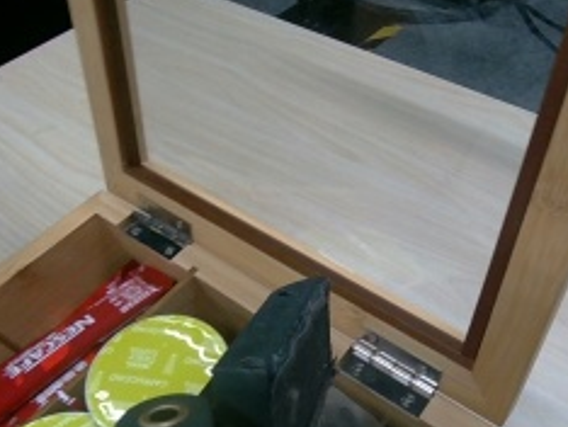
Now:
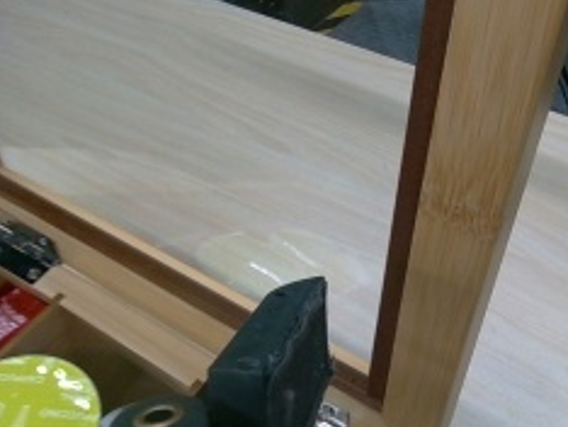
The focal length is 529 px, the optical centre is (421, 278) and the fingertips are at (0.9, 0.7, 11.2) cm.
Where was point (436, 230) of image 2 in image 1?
[542, 218]
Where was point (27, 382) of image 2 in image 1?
[174, 335]
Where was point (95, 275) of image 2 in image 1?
[224, 253]
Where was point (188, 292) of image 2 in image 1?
[310, 269]
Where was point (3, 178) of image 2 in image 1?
[148, 170]
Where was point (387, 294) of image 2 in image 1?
[493, 269]
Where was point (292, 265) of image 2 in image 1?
[364, 260]
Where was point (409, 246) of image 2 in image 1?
[517, 231]
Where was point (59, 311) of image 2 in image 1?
[193, 281]
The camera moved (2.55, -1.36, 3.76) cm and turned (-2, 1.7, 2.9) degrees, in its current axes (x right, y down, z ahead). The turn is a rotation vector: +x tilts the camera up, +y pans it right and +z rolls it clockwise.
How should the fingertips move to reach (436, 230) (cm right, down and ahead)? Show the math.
Match in image 1: (542, 218)
Lens distortion: small
Corrected for the turn = (542, 218) rotated by (2, -1.7, -2.9) degrees = (522, 194)
Disparity in x = 522 - 436 = 86 px
Pixels from centre = 522 - 421 = 101 px
Depth = (focal length * move right - pixels from centre * move ahead) / disparity = (529 * 2.55 - 101 * 3.76) / 86 = (1348.95 - 379.76) / 86 = 969.19 / 86 = 11.3 cm
Right of the camera = (x - centre x) * depth / focal length = (436 - 421) * 11.3 / 529 = 0.3 cm
Down from the camera = (y - centre y) * depth / focal length = (230 - 278) * 11.3 / 529 = -1.0 cm
From the fingertips = (right, down, depth) - fingertips = (0.3, -1.0, 11.3) - (0.9, 0.7, 11.2) = (-0.6, -1.7, 0.1) cm
Between the fingers? maybe
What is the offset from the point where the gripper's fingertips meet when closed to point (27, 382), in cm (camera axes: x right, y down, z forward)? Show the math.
Match in image 1: (174, 335)
Lens distortion: small
Corrected for the turn = (174, 335) rotated by (2, -1.7, -2.9) degrees = (158, 330)
Disparity in x = 158 - 27 = 131 px
Pixels from centre = 158 - 421 = -263 px
Depth = (focal length * move right - pixels from centre * move ahead) / disparity = (529 * 2.55 - (-263) * 3.76) / 131 = (1348.95 - (-988.88)) / 131 = 2337.83 / 131 = 17.8 cm
Right of the camera: about -13.4 cm
Down from the camera: about 3.6 cm
From the fingertips = (right, down, depth) - fingertips = (-13.4, 3.6, 17.8) - (0.9, 0.7, 11.2) = (-14.3, 2.9, 6.6) cm
Between the fingers? no
